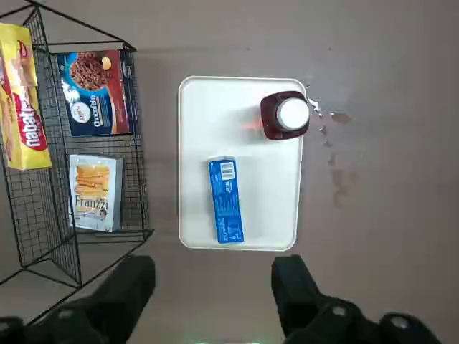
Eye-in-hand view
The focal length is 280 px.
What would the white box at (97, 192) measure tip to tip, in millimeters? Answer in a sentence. Physically, the white box at (97, 192) is about 158 millimeters in length.
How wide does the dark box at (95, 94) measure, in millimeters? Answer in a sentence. For the dark box at (95, 94), the width is 119 millimeters.
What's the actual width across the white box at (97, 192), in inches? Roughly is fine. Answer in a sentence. From the image, the width of the white box at (97, 192) is estimated at 4 inches.
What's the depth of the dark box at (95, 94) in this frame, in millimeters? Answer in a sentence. The z-distance from the camera to the dark box at (95, 94) is 529 millimeters.
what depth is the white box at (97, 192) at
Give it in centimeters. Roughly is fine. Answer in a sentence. The white box at (97, 192) lies at roughly 57 centimeters from the camera.
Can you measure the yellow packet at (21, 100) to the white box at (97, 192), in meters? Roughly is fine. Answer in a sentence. The distance from the yellow packet at (21, 100) to the white box at (97, 192) is 0.24 meters.
